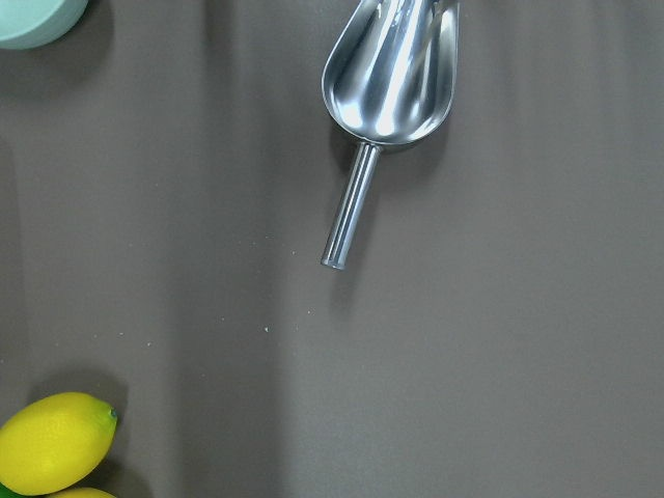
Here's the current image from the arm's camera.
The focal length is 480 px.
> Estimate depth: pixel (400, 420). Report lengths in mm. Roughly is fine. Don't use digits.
Three hundred ninety-four millimetres.
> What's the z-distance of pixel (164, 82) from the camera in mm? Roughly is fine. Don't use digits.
Four hundred six millimetres.
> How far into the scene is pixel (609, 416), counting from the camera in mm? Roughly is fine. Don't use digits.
Three hundred ninety-one millimetres.
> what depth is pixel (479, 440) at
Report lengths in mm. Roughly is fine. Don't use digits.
Three hundred ninety-two millimetres.
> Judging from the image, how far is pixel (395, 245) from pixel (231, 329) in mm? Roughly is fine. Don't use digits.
One hundred fifty-three millimetres.
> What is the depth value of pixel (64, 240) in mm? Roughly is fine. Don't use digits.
Four hundred four millimetres.
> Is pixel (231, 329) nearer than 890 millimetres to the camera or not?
Yep.
